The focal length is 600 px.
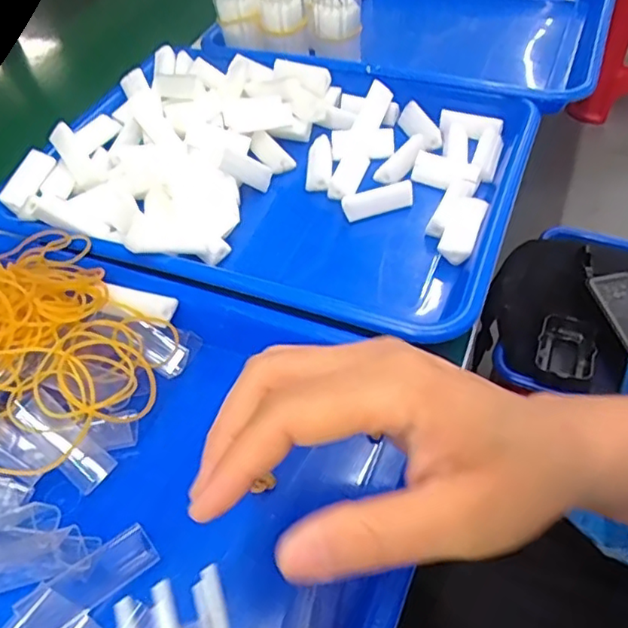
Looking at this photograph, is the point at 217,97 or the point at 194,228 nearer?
the point at 194,228

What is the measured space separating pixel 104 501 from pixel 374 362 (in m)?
0.173

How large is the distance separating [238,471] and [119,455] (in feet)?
0.460

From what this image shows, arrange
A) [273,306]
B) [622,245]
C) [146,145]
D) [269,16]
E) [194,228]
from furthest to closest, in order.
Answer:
[622,245]
[269,16]
[146,145]
[194,228]
[273,306]

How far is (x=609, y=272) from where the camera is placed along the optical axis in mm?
655

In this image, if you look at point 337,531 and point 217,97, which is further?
point 217,97

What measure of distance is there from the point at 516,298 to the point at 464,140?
279mm

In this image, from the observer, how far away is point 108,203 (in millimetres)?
416

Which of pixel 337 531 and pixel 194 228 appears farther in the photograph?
pixel 194 228

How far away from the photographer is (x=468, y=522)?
0.181 m

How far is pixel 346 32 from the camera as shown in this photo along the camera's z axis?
49.1cm

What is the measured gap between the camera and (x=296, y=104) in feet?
1.505

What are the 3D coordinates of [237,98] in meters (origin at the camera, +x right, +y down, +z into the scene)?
(-0.062, -0.175, 0.488)

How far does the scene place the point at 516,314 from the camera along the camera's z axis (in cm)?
66.1

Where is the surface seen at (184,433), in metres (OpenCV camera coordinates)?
(-0.068, 0.063, 0.318)

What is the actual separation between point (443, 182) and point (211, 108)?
199mm

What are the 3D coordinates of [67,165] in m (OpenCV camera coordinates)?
(-0.176, -0.106, 0.431)

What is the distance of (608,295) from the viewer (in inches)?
24.90

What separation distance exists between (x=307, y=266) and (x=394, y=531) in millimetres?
230

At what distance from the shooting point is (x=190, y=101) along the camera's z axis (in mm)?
469

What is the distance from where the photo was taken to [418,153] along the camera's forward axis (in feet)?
1.355

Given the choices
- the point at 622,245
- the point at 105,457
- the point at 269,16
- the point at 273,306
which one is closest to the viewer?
the point at 105,457

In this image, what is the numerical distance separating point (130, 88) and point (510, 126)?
0.302 meters
